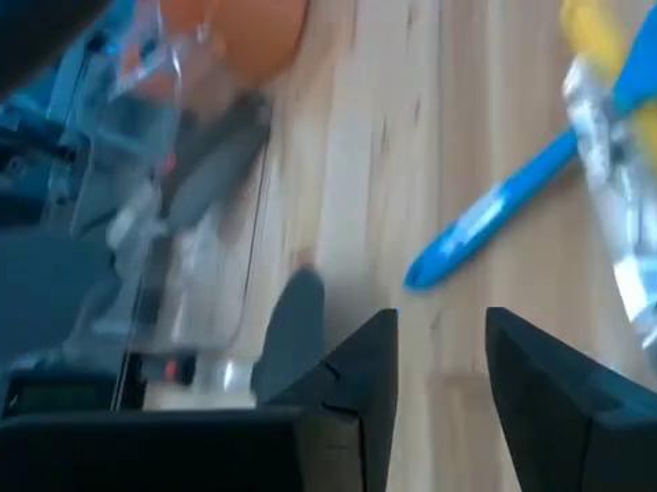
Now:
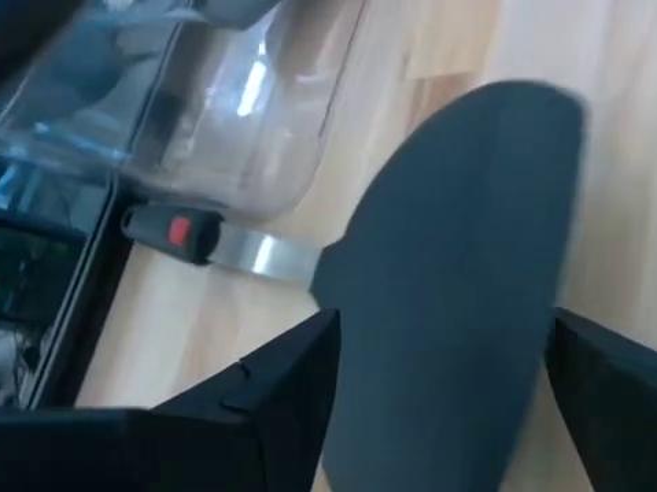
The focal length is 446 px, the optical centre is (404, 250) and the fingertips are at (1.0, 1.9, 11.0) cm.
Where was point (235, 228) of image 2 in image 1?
[202, 363]
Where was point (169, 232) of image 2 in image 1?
[165, 370]
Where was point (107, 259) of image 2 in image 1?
[129, 397]
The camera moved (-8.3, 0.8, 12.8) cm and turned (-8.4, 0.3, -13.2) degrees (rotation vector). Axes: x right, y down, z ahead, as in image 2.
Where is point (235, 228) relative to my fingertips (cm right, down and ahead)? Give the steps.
In image 1: (202, 363)
Lens distortion: small
With the camera's turn undone = (202, 363) rotated by (8.4, -0.3, 13.2) degrees = (190, 248)
Parallax in x = 190 − 235 = -45 px
Pixels from centre = 190 − 404 = -214 px
Depth = (focal length × move right − pixels from centre × move ahead) ÷ parallax = (446 × (-8.3) − (-214) × 12.8) ÷ (-45) = (-3701.8 − (-2739.2)) ÷ (-45) = -962.6 ÷ (-45) = 21.4 cm
Right of the camera = (x − centre x) × depth ÷ focal length = (235 − 404) × 21.4 ÷ 446 = -8.1 cm
Down from the camera = (y − centre y) × depth ÷ focal length = (228 − 250) × 21.4 ÷ 446 = -1.1 cm
Offset = (right, down, depth) − fingertips = (-8.1, -1.1, 21.4) − (1.0, 1.9, 11.0) = (-9.1, -3.0, 10.4) cm
Would closing now pinch that exact spot? no
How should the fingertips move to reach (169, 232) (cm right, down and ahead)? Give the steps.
In image 1: (165, 370)
Lens distortion: small, but the shift is too small to rely on once the turn is undone
Depth by eye ≈ 21.3 cm
Right of the camera = (x − centre x) × depth ÷ focal length = (169 − 404) × 21.3 ÷ 446 = -11.2 cm
Down from the camera = (y − centre y) × depth ÷ focal length = (232 − 250) × 21.3 ÷ 446 = -0.9 cm
Offset = (right, down, depth) − fingertips = (-11.2, -0.9, 21.3) − (1.0, 1.9, 11.0) = (-12.2, -2.8, 10.3) cm
Would closing now pinch that exact spot? no
